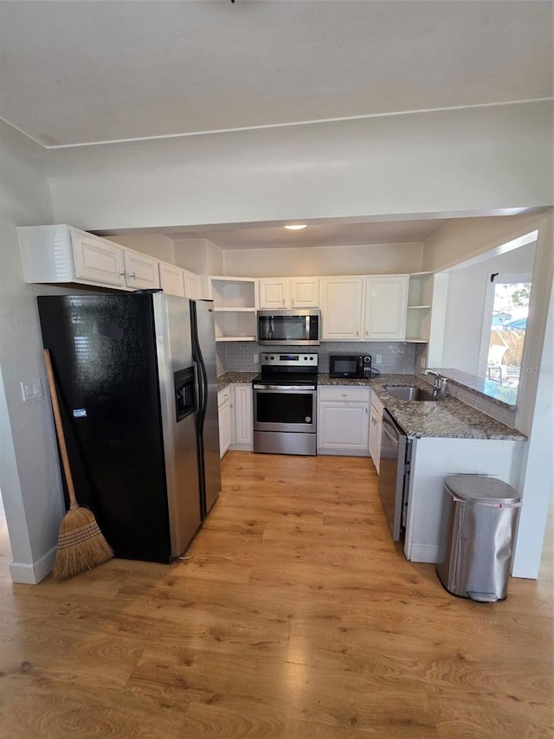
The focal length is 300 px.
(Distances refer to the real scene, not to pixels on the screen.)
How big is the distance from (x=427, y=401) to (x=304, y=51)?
2650 millimetres

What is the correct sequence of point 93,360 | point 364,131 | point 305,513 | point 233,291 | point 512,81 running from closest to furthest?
1. point 512,81
2. point 364,131
3. point 93,360
4. point 305,513
5. point 233,291

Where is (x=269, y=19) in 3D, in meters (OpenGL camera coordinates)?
(-0.02, 1.17, -1.01)

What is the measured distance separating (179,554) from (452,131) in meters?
3.06

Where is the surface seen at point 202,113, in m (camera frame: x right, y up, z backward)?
(-0.37, 1.25, -1.49)

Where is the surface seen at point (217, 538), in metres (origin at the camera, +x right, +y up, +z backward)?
(-0.45, -1.28, -2.30)

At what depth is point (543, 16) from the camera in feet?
3.31

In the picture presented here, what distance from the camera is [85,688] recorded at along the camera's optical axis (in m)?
1.37

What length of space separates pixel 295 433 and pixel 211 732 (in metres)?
2.55

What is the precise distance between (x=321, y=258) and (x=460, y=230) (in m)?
1.66

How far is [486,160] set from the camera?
5.51 feet

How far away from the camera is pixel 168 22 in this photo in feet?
3.35

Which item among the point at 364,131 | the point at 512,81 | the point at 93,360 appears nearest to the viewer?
the point at 512,81

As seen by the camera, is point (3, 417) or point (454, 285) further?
point (454, 285)

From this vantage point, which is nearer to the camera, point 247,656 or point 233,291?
point 247,656

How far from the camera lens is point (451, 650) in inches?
59.7

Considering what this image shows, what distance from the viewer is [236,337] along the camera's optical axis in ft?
13.4

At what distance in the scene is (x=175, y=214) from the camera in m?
1.96

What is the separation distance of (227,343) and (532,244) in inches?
148

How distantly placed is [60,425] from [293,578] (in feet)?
5.86

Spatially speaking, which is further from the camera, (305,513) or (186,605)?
(305,513)

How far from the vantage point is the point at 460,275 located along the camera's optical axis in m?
3.68

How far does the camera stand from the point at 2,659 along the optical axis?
1.49 meters
